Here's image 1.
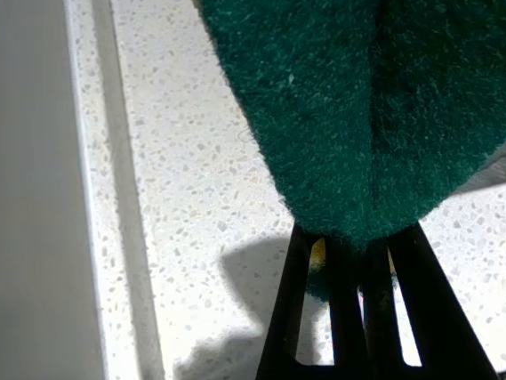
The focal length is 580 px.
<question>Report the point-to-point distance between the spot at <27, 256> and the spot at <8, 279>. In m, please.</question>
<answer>0.017 m</answer>
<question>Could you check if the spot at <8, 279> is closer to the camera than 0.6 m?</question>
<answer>yes</answer>
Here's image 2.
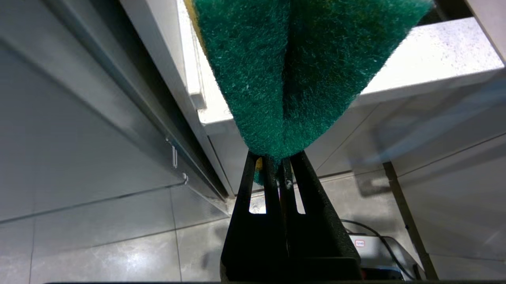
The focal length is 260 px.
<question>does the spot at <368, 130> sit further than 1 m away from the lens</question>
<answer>no</answer>
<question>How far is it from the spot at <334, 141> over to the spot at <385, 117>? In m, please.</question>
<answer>0.133 m</answer>
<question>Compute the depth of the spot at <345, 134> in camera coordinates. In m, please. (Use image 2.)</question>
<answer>0.645 m</answer>
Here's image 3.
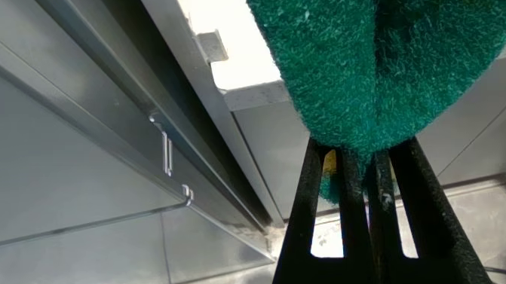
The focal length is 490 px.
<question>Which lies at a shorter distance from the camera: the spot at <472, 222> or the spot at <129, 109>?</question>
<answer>the spot at <129, 109></answer>
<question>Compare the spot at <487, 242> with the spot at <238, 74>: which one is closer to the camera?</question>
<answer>the spot at <238, 74></answer>
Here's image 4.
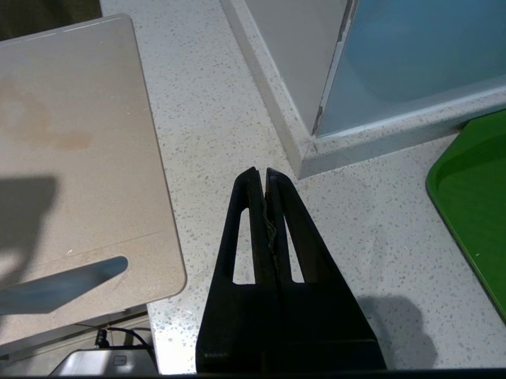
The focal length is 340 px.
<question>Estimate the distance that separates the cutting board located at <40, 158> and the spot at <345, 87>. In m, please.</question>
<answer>0.340 m</answer>
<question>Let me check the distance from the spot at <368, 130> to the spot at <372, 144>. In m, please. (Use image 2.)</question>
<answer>0.145 m</answer>
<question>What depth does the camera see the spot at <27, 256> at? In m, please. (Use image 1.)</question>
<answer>0.301 m</answer>
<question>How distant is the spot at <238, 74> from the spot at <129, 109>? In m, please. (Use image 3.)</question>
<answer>0.086 m</answer>
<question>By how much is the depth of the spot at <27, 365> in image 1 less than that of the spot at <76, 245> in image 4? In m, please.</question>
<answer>0.063 m</answer>
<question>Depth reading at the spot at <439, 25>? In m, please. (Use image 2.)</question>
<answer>0.446 m</answer>
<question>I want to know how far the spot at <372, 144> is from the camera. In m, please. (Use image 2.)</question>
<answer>0.790 m</answer>
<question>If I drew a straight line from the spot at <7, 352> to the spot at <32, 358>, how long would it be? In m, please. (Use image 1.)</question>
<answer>0.013 m</answer>
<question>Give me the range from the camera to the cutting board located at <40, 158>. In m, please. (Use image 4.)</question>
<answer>0.380 m</answer>
